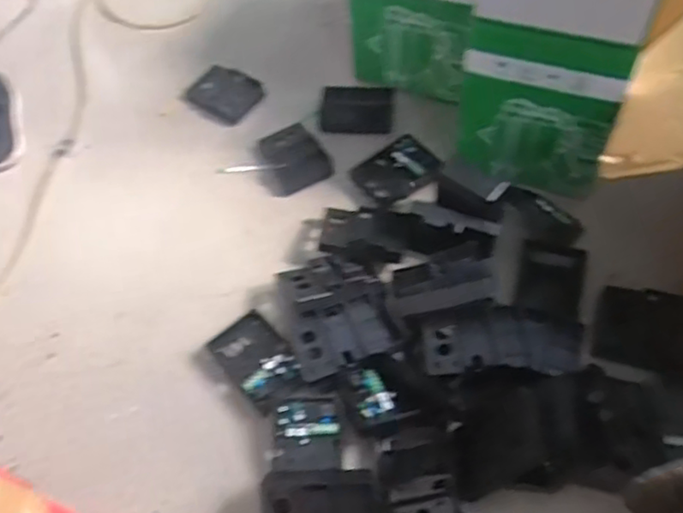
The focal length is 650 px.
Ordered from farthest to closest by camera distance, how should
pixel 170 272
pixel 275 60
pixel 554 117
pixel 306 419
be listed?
pixel 275 60
pixel 170 272
pixel 554 117
pixel 306 419

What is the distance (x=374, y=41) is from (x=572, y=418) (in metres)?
0.66

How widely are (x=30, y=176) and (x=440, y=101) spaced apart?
2.230 ft

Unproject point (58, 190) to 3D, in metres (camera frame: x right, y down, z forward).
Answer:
(-0.448, -0.104, 1.023)

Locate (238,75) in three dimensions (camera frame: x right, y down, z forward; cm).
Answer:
(-18.2, -32.1, 114.5)

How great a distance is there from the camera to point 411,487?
2.349ft

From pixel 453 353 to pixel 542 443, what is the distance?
0.15 meters

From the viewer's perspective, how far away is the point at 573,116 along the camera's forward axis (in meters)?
0.84

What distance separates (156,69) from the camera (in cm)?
120.4

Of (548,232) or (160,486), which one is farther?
(548,232)

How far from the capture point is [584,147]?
894 mm

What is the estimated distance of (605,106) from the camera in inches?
31.99

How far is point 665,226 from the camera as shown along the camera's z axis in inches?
33.98

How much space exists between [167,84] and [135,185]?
0.24m

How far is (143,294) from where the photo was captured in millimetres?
937

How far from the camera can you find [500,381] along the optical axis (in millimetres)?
731

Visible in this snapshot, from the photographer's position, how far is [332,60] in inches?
46.19

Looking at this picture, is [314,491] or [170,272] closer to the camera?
[314,491]

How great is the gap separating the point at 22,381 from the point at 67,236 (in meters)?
0.23

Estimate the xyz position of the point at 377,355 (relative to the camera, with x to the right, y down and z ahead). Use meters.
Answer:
(0.045, 0.123, 0.800)

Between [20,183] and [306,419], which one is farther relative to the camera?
[20,183]

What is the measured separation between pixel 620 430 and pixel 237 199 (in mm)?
618

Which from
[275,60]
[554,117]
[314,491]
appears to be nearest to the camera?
[314,491]
